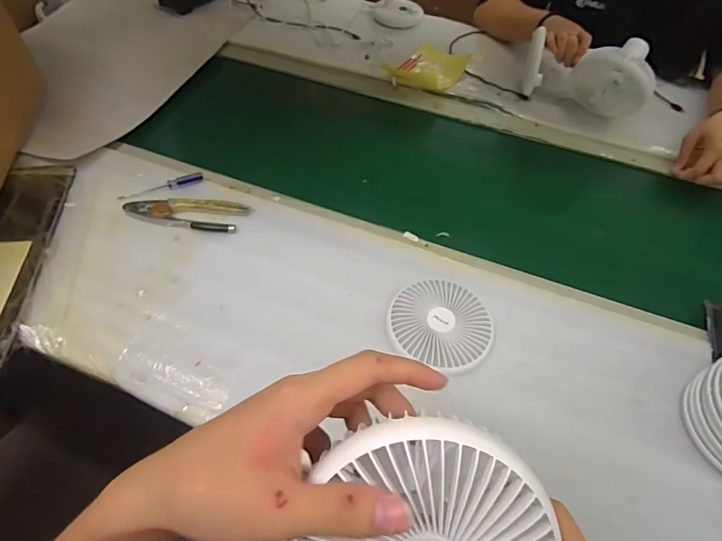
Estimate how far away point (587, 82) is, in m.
0.745
